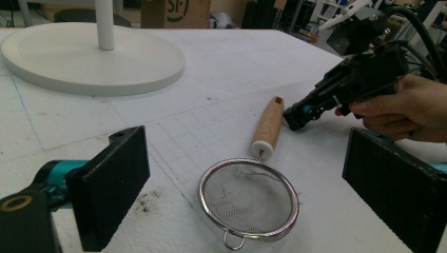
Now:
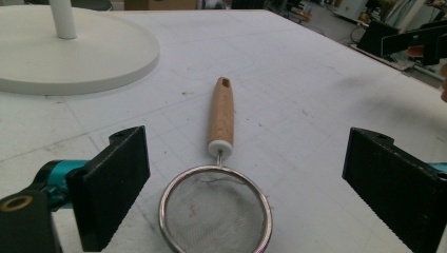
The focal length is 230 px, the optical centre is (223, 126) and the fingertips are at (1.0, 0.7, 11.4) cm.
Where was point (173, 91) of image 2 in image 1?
[199, 96]
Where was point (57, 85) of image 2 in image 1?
[102, 88]
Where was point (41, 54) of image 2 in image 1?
[87, 62]
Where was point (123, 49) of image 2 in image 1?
[155, 59]
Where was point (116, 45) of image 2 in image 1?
[149, 57]
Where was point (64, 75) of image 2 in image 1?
[107, 79]
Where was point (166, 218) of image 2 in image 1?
[204, 197]
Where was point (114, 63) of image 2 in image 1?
[148, 71]
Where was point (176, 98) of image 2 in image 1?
[202, 102]
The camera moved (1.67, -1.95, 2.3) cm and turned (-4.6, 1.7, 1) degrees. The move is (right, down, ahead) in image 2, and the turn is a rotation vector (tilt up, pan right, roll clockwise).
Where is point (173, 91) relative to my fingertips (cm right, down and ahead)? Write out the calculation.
Match in image 1: (199, 96)
Lens distortion: small
Corrected for the turn = (199, 96) rotated by (4.6, -1.7, -1) degrees = (191, 77)
Disparity in x = 191 - 173 = 18 px
Pixels from centre = 191 - 223 = -32 px
Depth = (focal length * move right - pixels from centre * move ahead) / disparity = (230 * 1.67 - (-32) * 2.3) / 18 = (384.1 - (-73.6)) / 18 = 457.7 / 18 = 25.4 cm
Right of the camera = (x - centre x) * depth / focal length = (173 - 223) * 25.4 / 230 = -5.5 cm
Down from the camera = (y - centre y) * depth / focal length = (91 - 126) * 25.4 / 230 = -3.9 cm
From the fingertips = (right, down, depth) - fingertips = (-5.5, -3.9, 25.4) - (1.0, 0.7, 11.4) = (-6.5, -4.6, 14.0) cm
Between the fingers? no
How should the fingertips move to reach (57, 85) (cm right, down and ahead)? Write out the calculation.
Match in image 1: (102, 88)
Lens distortion: small
Corrected for the turn = (102, 88) rotated by (4.6, -1.7, -1) degrees = (90, 70)
Disparity in x = 90 - 57 = 33 px
Pixels from centre = 90 - 223 = -133 px
Depth = (focal length * move right - pixels from centre * move ahead) / disparity = (230 * 1.67 - (-133) * 2.3) / 33 = (384.1 - (-305.9)) / 33 = 690 / 33 = 20.9 cm
Right of the camera ~ -15.3 cm
Down from the camera ~ -3.7 cm
From the fingertips = (right, down, depth) - fingertips = (-15.3, -3.7, 20.9) - (1.0, 0.7, 11.4) = (-16.3, -4.4, 9.5) cm
Between the fingers? no
